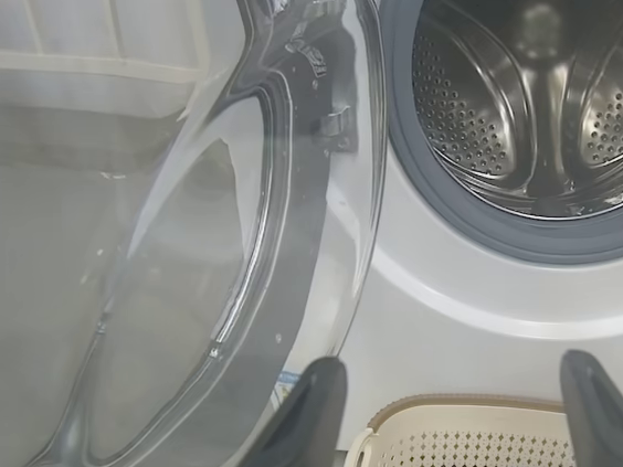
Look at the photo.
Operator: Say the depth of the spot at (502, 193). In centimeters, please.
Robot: 49.7 centimeters from the camera.
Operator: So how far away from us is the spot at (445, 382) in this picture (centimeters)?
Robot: It's 54.6 centimeters away.
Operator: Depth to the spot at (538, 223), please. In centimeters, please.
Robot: Approximately 48.0 centimeters.
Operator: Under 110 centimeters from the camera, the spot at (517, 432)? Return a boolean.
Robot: true
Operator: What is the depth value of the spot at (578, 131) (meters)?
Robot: It's about 0.470 meters away.
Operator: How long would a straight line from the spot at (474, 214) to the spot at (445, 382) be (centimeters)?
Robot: Straight line: 18.5 centimeters.
